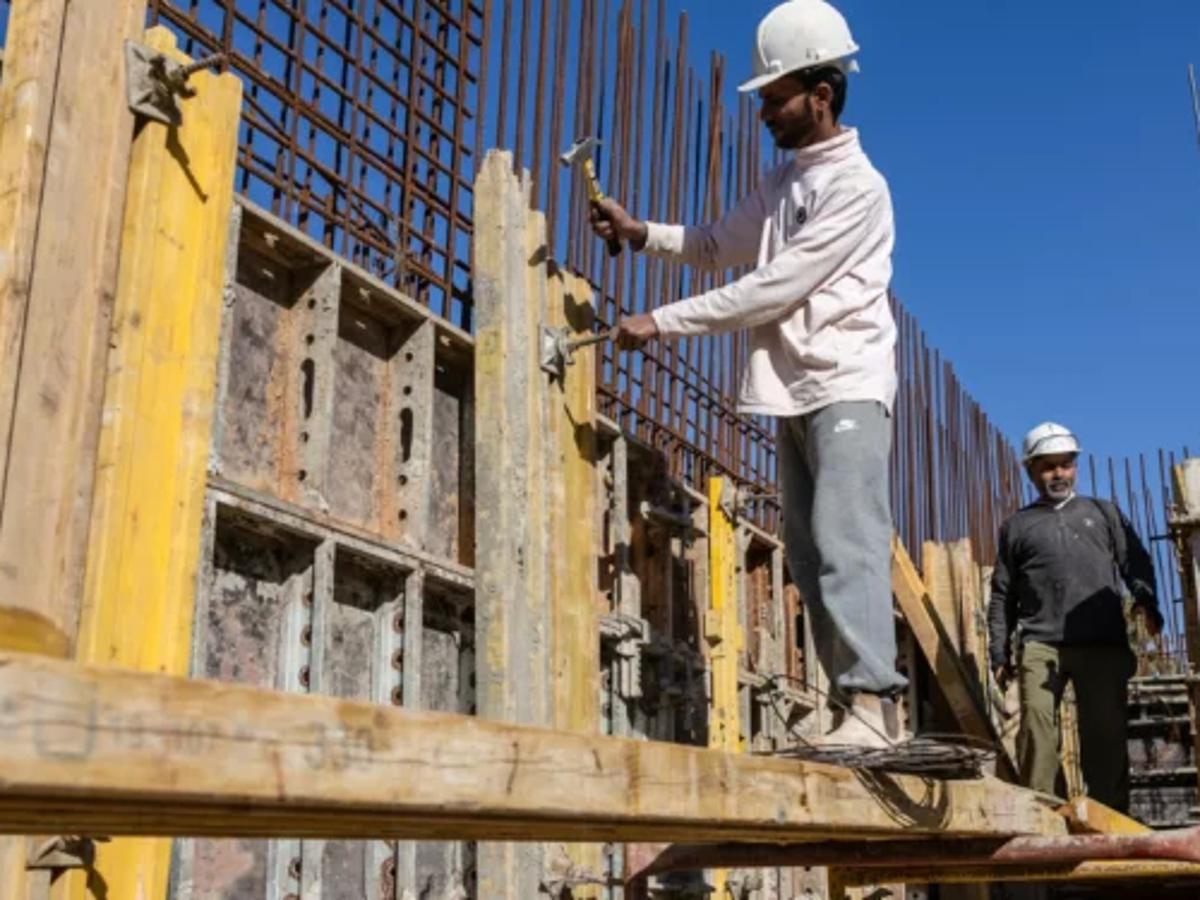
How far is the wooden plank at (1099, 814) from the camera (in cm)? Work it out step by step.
Edge pixels: (1068, 823), (1150, 828)
Actual size: about 26.3 cm
Apparent size = sqrt((1150 - 1068)^2 + (828 - 823)^2) = 82 px
Focal length: about 1550 px
Distance = focal length * actual size / apparent size = 1550 * 26.3 / 82 = 497.1 cm
